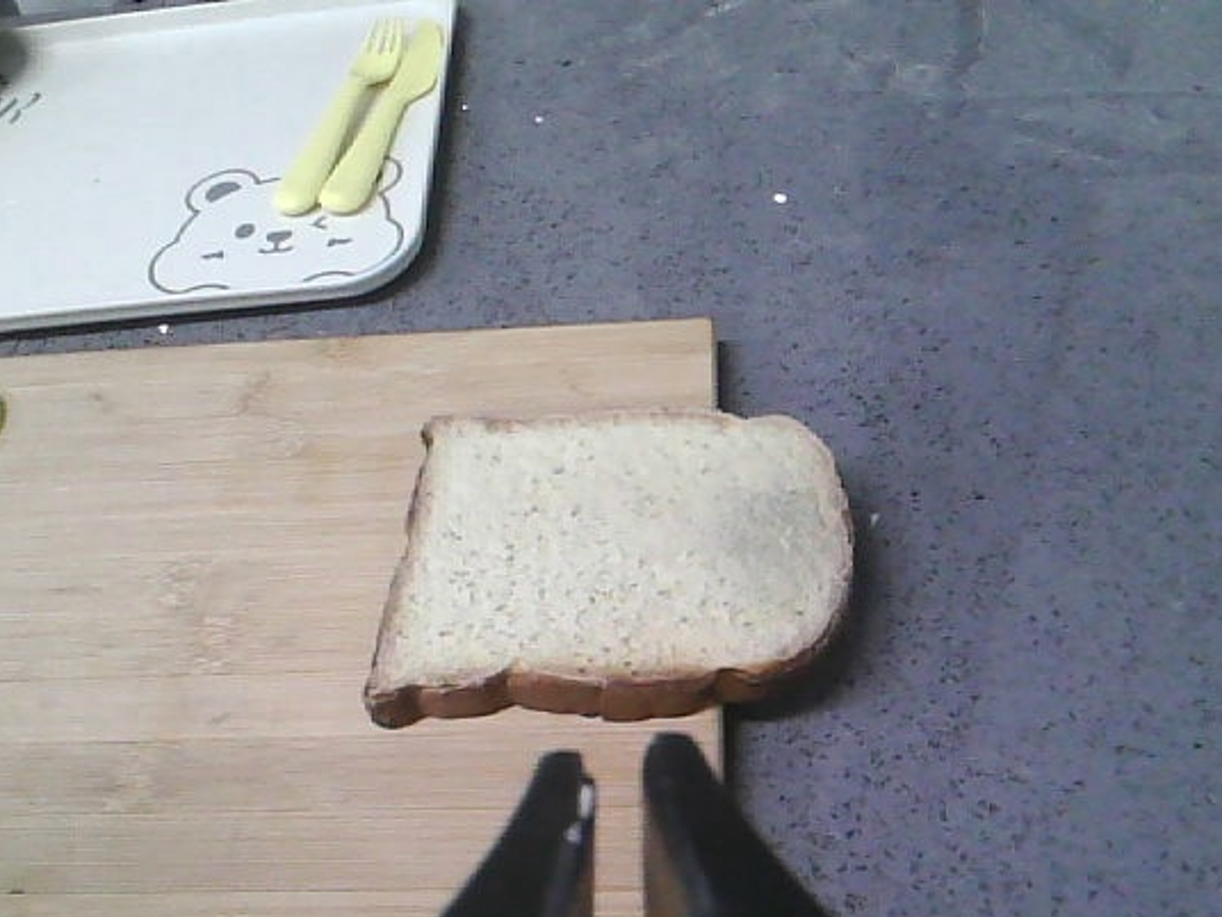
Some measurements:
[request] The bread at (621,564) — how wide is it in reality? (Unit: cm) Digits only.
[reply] 13.6
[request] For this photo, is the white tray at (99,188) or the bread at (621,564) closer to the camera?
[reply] bread
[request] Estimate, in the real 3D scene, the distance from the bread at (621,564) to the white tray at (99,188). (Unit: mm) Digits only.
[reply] 376
